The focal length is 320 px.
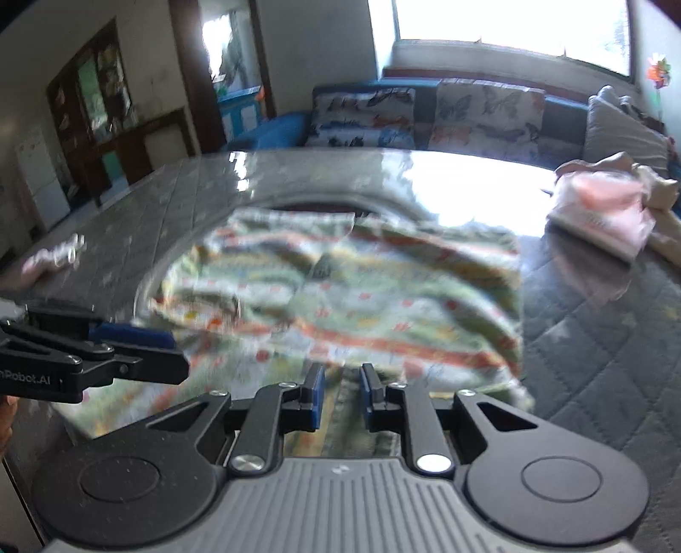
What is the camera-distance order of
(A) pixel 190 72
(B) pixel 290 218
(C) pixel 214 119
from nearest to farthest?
(B) pixel 290 218 < (A) pixel 190 72 < (C) pixel 214 119

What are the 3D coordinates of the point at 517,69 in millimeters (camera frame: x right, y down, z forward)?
(1303, -1650, 1601)

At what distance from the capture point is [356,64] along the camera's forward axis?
5.262 ft

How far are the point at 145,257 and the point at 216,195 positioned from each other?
0.566 feet

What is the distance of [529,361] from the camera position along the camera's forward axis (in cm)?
18.1

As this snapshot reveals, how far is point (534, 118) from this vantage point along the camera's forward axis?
4.120 feet

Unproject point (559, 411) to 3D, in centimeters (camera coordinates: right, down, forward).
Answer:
(13.4, 7.2, 15.0)

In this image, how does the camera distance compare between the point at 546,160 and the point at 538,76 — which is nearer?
the point at 546,160

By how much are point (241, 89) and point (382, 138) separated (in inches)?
116.17

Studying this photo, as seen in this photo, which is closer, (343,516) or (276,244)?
(343,516)

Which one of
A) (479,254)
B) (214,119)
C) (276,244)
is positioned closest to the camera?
(479,254)

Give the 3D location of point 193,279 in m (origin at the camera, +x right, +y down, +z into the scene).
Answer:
(-0.148, -0.015, 0.294)

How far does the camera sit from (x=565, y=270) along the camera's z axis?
24.3 centimetres

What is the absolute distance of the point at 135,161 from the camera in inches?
95.18

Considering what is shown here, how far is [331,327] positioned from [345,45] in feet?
6.719

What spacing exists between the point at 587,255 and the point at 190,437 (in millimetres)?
359

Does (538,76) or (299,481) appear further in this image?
(538,76)

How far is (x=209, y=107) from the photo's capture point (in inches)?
90.73

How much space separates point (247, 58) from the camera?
3.119 meters

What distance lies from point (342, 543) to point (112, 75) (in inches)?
163.32

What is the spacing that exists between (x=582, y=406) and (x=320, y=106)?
6.456 ft

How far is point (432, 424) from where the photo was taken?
7.3 cm

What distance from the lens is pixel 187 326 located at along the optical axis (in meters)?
0.219
